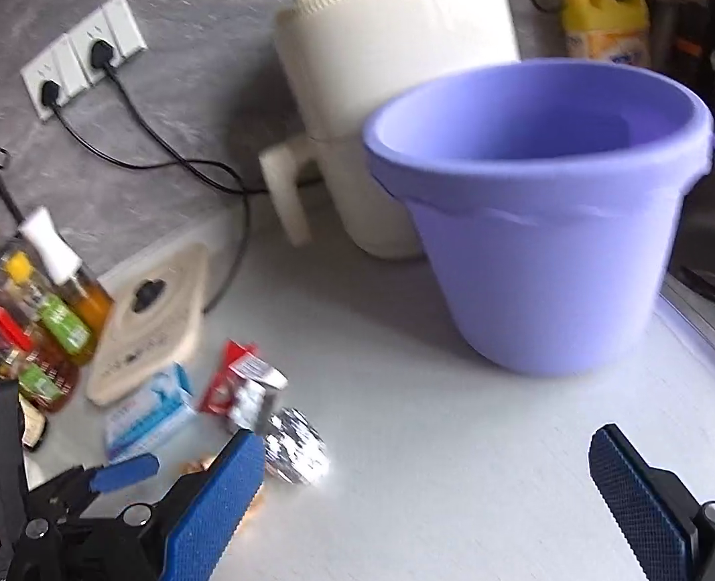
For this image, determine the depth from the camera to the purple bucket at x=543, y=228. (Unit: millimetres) It's roughly 153 millimetres from the lens.
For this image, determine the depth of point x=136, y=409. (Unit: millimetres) It's roughly 344 millimetres from the lens.
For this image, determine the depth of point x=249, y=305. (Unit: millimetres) It's roughly 436 millimetres from the lens.
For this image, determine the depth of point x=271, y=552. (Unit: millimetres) It's roughly 224 millimetres from the lens.
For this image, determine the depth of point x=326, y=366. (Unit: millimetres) It's roughly 330 millimetres from the lens.
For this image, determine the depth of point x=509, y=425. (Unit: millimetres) It's roughly 234 millimetres from the lens.
